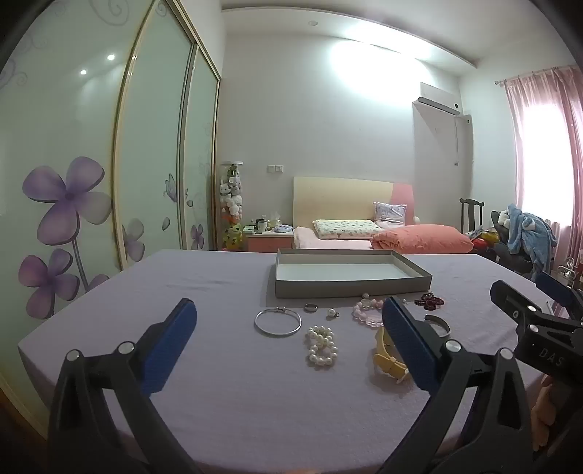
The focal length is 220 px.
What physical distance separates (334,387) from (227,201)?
2.221 m

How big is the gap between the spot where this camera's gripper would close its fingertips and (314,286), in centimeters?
26.9

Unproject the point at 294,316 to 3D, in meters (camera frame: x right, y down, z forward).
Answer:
(0.006, 0.121, 0.334)

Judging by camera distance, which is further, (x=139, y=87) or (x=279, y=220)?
(x=279, y=220)

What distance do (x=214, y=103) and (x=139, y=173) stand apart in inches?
62.86

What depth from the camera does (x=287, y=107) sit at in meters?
2.237

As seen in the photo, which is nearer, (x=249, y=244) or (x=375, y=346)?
(x=375, y=346)

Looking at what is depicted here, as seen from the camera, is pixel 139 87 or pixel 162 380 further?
pixel 139 87

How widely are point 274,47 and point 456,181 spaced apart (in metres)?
3.032

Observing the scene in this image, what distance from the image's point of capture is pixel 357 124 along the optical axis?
229.9 centimetres

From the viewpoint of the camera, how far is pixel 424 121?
228.8 cm

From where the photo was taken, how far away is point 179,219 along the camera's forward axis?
61.79 inches

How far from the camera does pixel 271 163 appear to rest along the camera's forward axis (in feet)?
7.767

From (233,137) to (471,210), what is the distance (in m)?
2.991

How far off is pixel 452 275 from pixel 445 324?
0.907 ft

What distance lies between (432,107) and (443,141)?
50.8 cm

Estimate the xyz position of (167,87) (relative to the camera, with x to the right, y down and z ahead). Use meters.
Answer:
(-0.832, -1.016, 1.079)

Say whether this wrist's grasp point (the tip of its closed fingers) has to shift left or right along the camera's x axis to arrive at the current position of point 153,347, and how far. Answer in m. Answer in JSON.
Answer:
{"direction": "left", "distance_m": 0.049}

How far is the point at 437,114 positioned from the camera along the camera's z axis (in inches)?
89.10

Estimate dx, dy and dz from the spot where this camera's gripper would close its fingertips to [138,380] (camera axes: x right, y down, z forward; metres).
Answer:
(-0.051, 0.012, -0.080)

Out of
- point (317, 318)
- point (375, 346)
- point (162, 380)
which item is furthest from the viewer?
point (317, 318)

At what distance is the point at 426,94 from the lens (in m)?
2.064

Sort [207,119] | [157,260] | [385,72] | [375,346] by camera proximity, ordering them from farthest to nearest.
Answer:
[385,72] → [207,119] → [157,260] → [375,346]

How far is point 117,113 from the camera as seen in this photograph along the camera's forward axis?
659mm

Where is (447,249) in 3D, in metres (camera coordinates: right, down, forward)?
(1.094, 0.075, 1.283)

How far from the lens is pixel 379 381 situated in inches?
7.59

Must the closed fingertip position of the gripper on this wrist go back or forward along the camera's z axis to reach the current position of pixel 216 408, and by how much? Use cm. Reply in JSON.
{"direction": "forward", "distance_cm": 2.6}
